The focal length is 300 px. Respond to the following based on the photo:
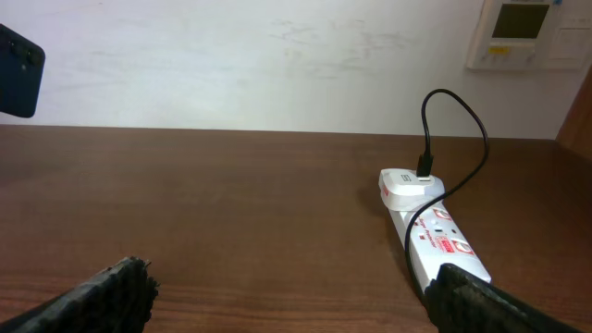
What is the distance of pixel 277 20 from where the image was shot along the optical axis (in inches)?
20.89

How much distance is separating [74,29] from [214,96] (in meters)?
0.27

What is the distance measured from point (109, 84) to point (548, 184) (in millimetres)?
801

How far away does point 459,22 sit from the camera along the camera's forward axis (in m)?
0.53

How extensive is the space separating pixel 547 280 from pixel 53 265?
50.9 cm

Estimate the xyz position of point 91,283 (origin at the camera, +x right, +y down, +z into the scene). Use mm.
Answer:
(-50, 29, 73)

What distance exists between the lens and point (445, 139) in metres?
0.62

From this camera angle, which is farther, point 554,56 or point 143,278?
point 554,56

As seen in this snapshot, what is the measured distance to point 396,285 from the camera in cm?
29.7

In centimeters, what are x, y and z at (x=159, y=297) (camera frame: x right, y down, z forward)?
(-12.4, 12.3, 27.7)

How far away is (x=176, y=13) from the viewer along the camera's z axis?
524mm

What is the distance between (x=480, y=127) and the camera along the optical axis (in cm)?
61.4

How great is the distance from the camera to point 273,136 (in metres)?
0.61

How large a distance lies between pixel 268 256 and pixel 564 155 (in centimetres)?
61.5

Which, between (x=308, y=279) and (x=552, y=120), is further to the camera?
(x=552, y=120)

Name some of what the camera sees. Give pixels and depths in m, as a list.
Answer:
- charger (404,190): 0.349 m
- black plug (425,168): 0.361 m

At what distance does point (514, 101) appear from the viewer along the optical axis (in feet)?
1.97

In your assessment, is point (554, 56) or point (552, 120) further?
point (552, 120)
